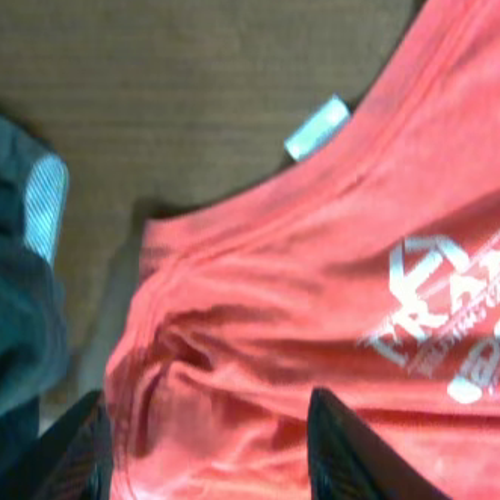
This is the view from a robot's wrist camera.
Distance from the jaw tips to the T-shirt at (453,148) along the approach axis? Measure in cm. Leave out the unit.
16.1

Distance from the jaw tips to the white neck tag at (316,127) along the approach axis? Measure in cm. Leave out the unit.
16.7

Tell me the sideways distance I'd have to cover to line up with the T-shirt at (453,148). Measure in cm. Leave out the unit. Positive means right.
+11.6

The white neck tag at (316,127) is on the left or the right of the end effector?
right

